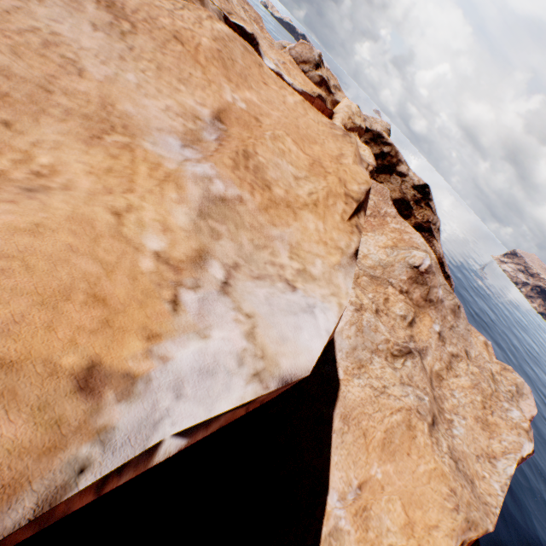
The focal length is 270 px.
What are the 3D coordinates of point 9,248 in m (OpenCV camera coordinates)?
(-2.12, -0.20, 2.20)

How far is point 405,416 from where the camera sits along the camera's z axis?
1378 centimetres

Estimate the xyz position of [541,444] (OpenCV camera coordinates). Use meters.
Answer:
(38.24, 24.38, 38.91)

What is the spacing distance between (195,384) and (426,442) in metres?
15.3

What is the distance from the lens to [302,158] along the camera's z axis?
697 centimetres

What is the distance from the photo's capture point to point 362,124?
1619 inches

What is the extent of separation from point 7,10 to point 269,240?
5296mm

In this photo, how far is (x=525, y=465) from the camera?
31.9m

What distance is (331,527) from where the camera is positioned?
11008mm

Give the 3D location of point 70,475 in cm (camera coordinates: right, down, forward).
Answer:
(-128, 128, 173)

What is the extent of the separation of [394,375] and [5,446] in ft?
56.3

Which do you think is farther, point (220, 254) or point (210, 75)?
point (210, 75)

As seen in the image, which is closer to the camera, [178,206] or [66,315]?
[66,315]

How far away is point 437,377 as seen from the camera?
1850cm

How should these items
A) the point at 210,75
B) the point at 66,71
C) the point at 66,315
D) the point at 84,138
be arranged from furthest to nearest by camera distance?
the point at 210,75, the point at 66,71, the point at 84,138, the point at 66,315

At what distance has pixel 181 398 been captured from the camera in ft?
8.73

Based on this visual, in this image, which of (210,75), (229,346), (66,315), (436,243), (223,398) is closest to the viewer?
(66,315)

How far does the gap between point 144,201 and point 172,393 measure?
101 inches

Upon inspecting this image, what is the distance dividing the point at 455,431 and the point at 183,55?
2076cm

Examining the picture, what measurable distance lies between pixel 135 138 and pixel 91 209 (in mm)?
1893

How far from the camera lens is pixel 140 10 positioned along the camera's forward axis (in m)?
5.91

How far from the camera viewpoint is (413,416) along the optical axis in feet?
45.8
